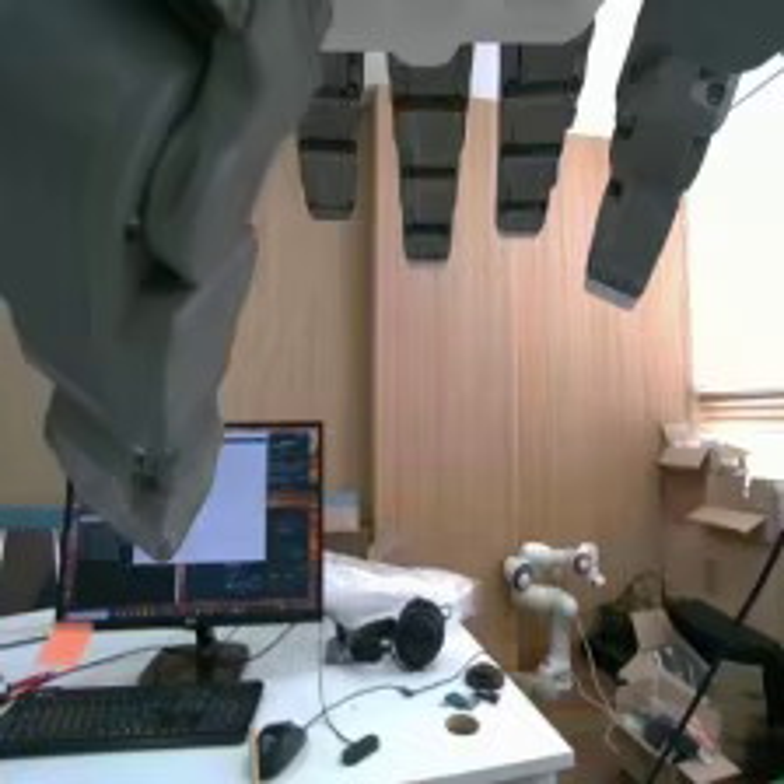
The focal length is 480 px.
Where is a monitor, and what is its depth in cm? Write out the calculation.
Location: (250, 554)
Edge pixels: (64, 553), (320, 553)
Size in the image = 320 - 64 = 256 px
Physical size ~ 52.6 cm
Depth = focal length * physical size / size in the image = 480 * 52.6 / 256 = 98.6 cm
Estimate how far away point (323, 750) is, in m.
0.763
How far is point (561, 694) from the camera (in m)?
2.544
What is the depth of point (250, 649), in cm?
109.2
